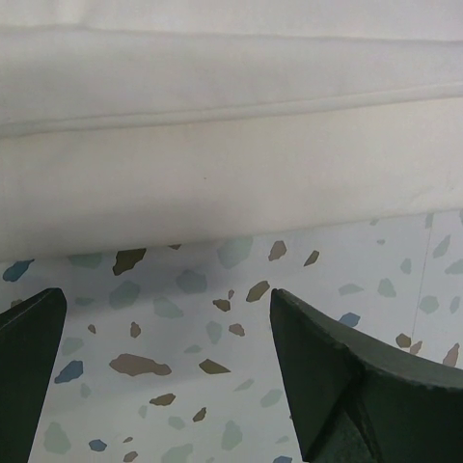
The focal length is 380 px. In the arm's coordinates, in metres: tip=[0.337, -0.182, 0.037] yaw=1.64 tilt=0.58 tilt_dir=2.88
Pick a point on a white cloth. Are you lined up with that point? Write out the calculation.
White cloth: at (16, 79)
Going straight down, the gripper lands at: (156, 272)
Gap right in the image ≈ -0.051 m
Gap up in the image ≈ 0.081 m
Image right, in the arm's axes = (cos(yaw), sin(yaw)) = (cos(1.64), sin(1.64)) = (-0.069, 0.998)
Image up, in the arm's axes = (-sin(yaw), cos(yaw)) = (-0.998, -0.069)
Move = gap right × image right + gap up × image up = -0.051 × (-0.069, 0.998) + 0.081 × (-0.998, -0.069) = (-0.077, -0.056) m
Target = tip + move = (0.337, -0.182) + (-0.077, -0.056) = (0.260, -0.238) m
Distance to move = √((-0.077)² + (-0.056)²) = 0.095 m
Lined up (within 0.02 m)? 0.095 ≥ 0.02, so no
